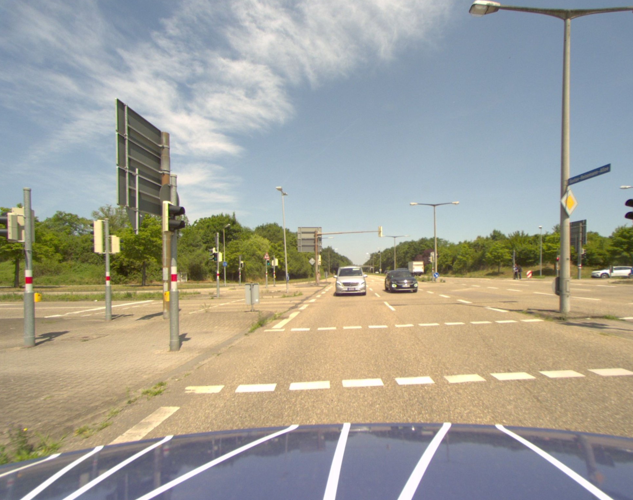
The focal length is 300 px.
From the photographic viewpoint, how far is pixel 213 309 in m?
14.2

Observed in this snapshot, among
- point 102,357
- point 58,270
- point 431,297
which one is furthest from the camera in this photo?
point 58,270

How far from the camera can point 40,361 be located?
6481 millimetres

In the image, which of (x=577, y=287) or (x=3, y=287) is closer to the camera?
(x=577, y=287)

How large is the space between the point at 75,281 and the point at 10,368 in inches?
1536

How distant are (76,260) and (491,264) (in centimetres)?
6603

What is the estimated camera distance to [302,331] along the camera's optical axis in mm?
8274

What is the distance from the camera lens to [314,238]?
33.0 meters

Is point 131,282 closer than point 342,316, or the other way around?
point 342,316

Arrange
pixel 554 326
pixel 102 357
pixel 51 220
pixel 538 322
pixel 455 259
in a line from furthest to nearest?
pixel 455 259 > pixel 51 220 > pixel 538 322 > pixel 554 326 > pixel 102 357

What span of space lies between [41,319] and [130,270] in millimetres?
30346

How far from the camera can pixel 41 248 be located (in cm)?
3128

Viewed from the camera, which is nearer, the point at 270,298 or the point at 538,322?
the point at 538,322

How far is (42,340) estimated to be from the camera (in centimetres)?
863

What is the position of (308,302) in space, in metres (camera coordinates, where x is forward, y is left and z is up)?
(16.02, 0.31, -2.86)

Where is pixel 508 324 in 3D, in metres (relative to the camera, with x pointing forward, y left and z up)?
(7.81, -5.53, -2.12)

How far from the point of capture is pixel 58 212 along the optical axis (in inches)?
1981

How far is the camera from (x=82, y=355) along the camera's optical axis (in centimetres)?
677

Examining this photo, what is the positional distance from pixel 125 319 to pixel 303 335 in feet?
26.7

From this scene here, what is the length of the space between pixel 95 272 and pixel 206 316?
37165 mm

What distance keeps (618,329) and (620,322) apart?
1.43m

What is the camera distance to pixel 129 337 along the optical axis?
27.7 ft

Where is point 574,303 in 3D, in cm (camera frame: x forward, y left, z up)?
(1137, -1105, -224)
